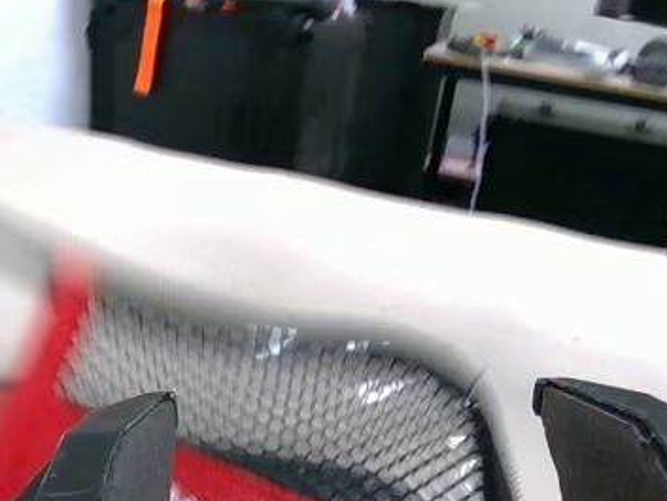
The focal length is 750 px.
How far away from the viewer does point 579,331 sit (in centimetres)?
35.7

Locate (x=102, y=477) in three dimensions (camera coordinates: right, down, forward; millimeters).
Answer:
(-23, 22, 70)

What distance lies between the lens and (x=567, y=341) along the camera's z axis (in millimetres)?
343

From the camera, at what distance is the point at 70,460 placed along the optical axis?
72mm

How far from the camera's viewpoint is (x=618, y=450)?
0.273ft

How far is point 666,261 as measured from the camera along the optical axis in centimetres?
48.2

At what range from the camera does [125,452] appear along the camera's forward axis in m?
0.076

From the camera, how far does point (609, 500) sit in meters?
0.085

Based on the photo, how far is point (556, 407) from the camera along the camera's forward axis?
105 millimetres

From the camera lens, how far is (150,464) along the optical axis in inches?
3.36
